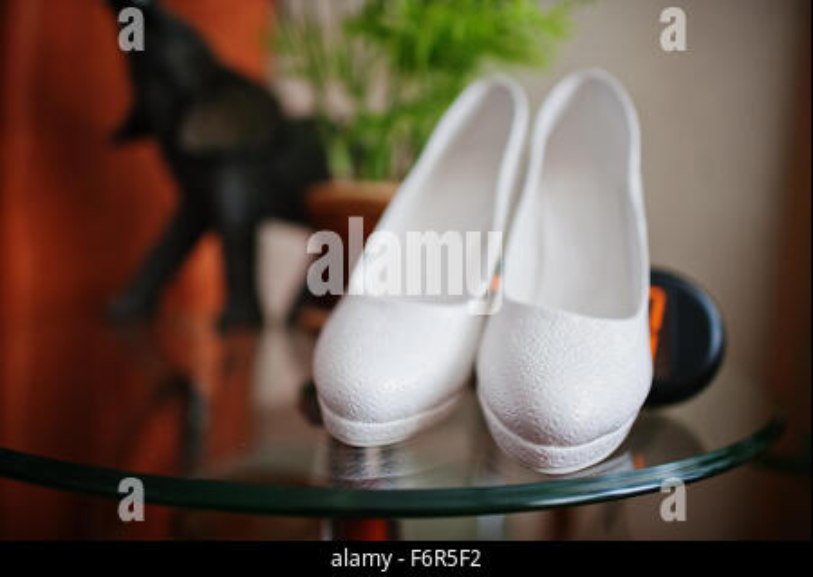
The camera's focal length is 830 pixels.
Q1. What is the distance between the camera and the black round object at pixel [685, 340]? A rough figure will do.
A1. The camera is 42 cm from the black round object at pixel [685, 340].

